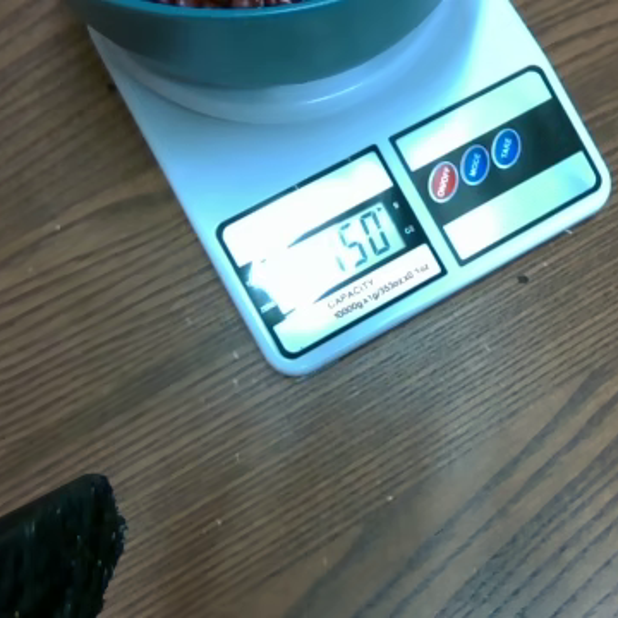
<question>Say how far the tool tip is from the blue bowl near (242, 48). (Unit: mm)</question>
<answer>117</answer>
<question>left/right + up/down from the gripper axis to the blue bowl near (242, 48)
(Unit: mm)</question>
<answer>37 to the left, 70 up</answer>
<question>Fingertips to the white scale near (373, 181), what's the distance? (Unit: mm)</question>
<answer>141</answer>
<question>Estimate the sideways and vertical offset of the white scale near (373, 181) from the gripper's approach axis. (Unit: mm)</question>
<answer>6 to the left, 24 up</answer>
